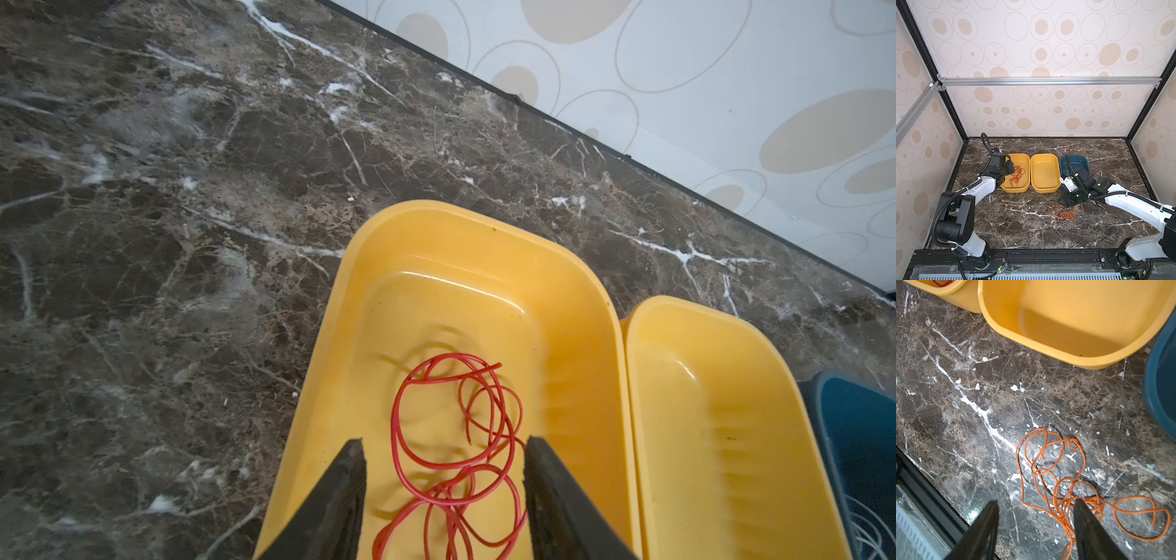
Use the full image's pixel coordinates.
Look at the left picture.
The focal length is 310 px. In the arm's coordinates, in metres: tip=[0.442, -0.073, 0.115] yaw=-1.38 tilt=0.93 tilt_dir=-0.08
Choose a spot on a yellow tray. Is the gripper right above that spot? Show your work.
Yellow tray: pixel (436, 310)
Spot straight below the gripper: (385, 446)
Error right in the image ≈ 0.031 m
Error up in the image ≈ 0.077 m
Image right, in the arm's axes = (cos(yaw), sin(yaw)) = (cos(-1.38), sin(-1.38)) = (0.190, -0.982)
Image up, in the arm's axes = (-sin(yaw), cos(yaw)) = (0.982, 0.190)
Move = error right × image right + error up × image up = 0.031 × (0.190, -0.982) + 0.077 × (0.982, 0.190) = (0.082, -0.016) m
New position = tip + move = (0.442, -0.073) + (0.082, -0.016) = (0.524, -0.089) m
Length of the move = √(0.082² + (-0.016)²) = 0.084 m
Lined up (within 0.02 m)? 0.084 ≥ 0.02, so no
